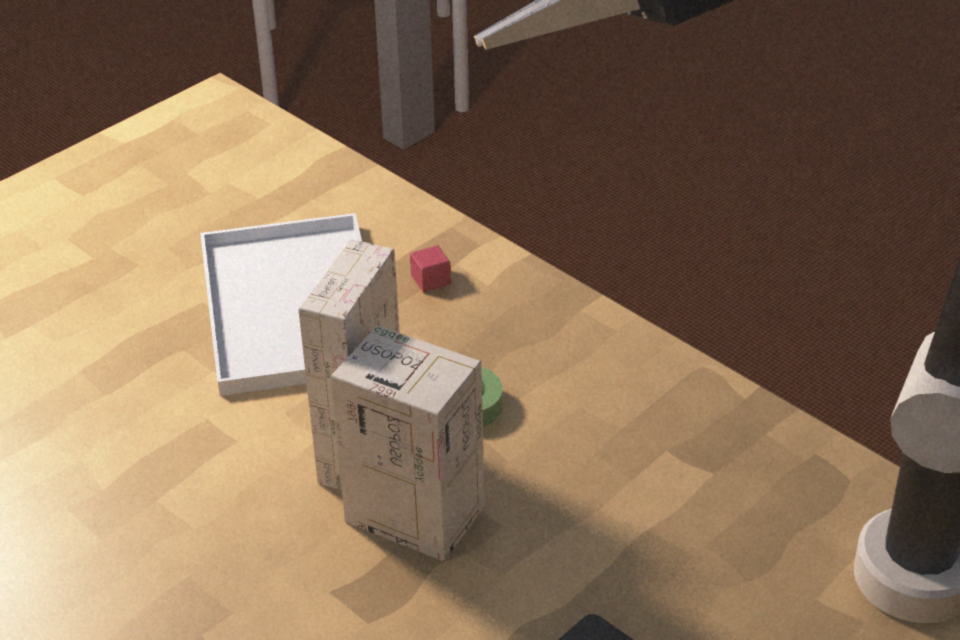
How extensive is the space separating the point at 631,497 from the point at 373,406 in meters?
0.243

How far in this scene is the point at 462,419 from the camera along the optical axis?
1238 millimetres

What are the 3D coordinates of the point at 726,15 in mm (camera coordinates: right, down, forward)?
(536, -663, 3688)

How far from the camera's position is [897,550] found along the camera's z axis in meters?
1.231

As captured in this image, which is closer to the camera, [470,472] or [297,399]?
[470,472]

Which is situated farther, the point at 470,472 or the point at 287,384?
the point at 287,384

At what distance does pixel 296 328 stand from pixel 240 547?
0.846 feet

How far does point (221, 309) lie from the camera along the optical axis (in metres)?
1.524

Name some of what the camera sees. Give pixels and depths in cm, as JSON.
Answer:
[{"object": "tray", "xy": [266, 296], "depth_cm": 153.7}]

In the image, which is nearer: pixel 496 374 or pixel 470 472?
pixel 470 472

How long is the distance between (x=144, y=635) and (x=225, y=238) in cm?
46.8

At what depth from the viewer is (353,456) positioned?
1270 millimetres

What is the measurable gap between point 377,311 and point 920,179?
2.141 meters

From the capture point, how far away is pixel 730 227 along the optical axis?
310.4 centimetres

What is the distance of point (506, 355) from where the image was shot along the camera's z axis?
147.4 centimetres

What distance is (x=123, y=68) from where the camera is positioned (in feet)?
11.685

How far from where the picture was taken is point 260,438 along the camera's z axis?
55.11 inches

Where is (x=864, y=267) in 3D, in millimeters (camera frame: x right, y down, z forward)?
(682, -93, 3008)
